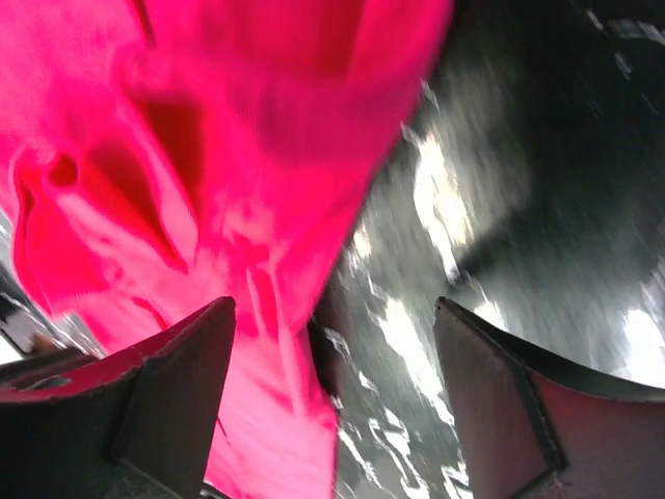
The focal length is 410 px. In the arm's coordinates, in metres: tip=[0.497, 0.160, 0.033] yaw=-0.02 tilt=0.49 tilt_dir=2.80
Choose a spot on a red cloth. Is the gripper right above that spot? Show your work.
Red cloth: at (192, 151)
Where the gripper would land: (357, 268)
Error right in the picture: about -0.065 m
Error up in the picture: about 0.042 m
Picture right, in the arm's axes = (cos(yaw), sin(yaw)) = (cos(-0.02), sin(-0.02)) = (1.000, -0.020)
Picture up, in the arm's axes = (-sin(yaw), cos(yaw)) = (0.020, 1.000)
Move = error right * picture right + error up * picture up = -0.065 * (1.000, -0.020) + 0.042 * (0.020, 1.000) = (-0.064, 0.043) m
New position = tip + move = (0.497, 0.160) + (-0.064, 0.043) = (0.433, 0.203) m
Length of the move = sqrt((-0.064)^2 + 0.043^2) = 0.077 m
Lined up (within 0.02 m)? 0.077 >= 0.02, so no
